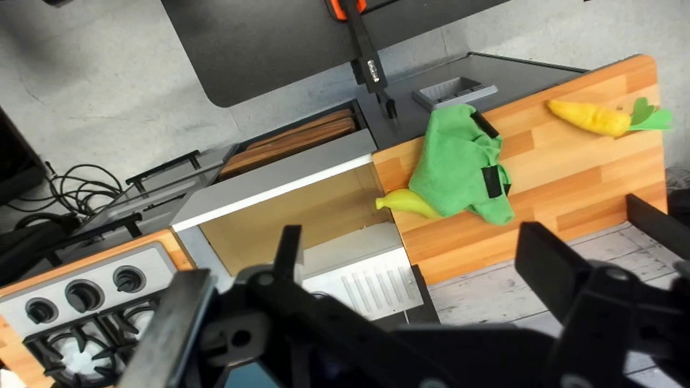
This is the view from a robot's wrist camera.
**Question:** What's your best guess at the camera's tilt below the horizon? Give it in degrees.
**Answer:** 68 degrees

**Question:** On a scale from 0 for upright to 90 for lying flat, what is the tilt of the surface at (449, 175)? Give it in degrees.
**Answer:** 76 degrees

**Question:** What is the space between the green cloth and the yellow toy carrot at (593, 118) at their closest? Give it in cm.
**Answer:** 6.9 cm

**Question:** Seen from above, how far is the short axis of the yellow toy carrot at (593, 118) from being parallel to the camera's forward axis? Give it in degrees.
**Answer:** 0 degrees

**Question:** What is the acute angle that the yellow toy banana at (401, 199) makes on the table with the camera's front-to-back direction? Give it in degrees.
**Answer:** 82 degrees

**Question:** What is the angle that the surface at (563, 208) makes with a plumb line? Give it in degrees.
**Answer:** 90 degrees

